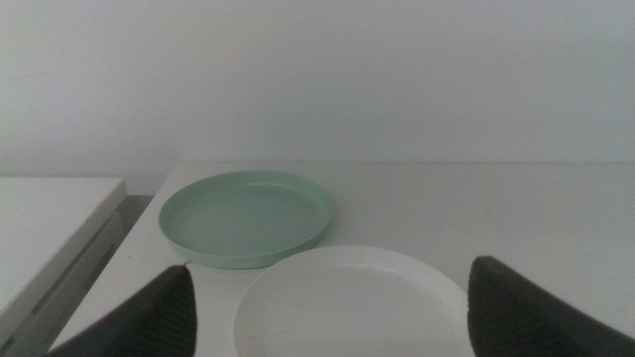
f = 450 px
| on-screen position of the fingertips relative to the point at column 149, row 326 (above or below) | Above |
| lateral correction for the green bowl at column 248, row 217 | Left |
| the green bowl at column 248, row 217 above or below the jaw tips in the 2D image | Above |
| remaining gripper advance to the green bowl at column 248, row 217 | 13.7 inches |
